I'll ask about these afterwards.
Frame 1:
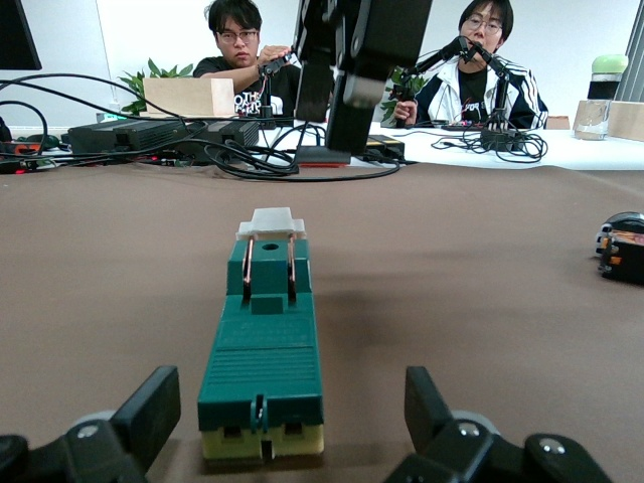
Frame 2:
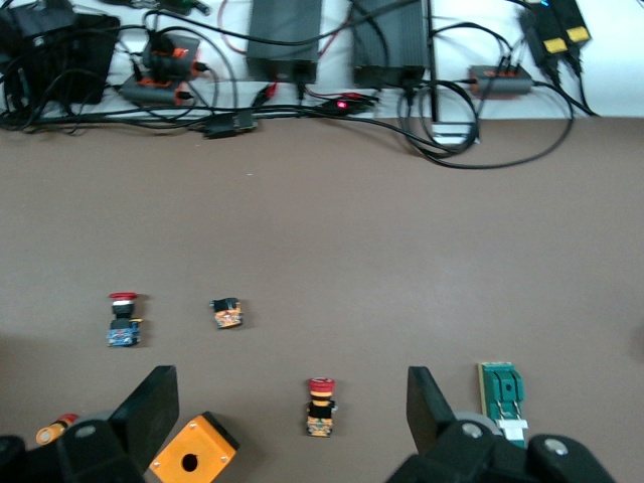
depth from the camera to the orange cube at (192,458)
49.9 centimeters
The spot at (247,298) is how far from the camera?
59.8 centimeters
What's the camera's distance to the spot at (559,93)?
66.5 centimeters
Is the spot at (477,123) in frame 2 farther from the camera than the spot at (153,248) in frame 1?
Yep
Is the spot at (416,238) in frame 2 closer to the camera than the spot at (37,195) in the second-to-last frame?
Nope
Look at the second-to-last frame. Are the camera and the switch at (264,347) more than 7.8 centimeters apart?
Yep
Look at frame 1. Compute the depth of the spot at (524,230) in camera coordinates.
36.8 centimeters
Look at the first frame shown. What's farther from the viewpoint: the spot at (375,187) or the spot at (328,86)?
The spot at (375,187)
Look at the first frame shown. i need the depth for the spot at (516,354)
20.1 centimeters
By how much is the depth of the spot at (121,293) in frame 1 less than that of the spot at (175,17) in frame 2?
43.6 centimeters
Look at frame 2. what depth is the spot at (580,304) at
59.1 centimeters
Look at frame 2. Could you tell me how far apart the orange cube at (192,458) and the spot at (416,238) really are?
44.0 centimeters
